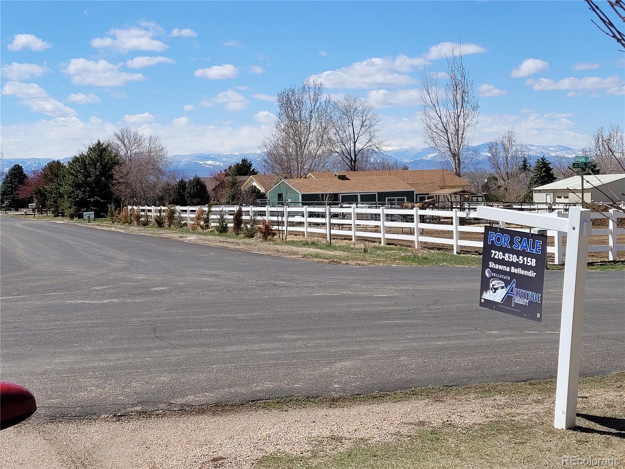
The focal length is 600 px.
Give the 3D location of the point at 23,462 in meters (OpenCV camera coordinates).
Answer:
(-2.19, 1.73, 4.55)

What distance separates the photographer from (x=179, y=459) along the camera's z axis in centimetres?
455

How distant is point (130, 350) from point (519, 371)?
15.4 feet

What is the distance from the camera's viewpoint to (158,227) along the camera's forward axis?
38.5 m

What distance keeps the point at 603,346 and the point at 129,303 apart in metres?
7.82

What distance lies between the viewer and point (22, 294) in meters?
12.4

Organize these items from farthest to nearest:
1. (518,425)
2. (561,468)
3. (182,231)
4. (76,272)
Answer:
1. (182,231)
2. (76,272)
3. (518,425)
4. (561,468)

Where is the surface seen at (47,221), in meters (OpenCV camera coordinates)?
(-24.76, -1.22, 56.19)

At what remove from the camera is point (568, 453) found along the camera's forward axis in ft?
14.5

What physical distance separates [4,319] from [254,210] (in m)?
22.4

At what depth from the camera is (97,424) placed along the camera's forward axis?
5324 millimetres

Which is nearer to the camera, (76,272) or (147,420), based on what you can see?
(147,420)

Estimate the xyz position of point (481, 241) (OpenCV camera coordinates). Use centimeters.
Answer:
(664, 27, 2367)

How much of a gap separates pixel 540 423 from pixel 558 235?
39.4 ft

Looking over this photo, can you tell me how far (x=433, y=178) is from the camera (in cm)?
7444

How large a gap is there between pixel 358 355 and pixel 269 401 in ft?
5.66

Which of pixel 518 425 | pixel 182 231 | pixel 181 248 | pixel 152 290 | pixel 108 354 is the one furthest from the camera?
pixel 182 231

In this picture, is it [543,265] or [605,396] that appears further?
[605,396]

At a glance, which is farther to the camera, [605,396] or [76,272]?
[76,272]

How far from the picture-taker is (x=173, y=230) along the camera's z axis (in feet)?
116

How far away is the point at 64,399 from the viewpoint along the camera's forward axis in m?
5.93

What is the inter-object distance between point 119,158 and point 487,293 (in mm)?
66252

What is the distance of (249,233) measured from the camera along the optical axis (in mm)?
27062
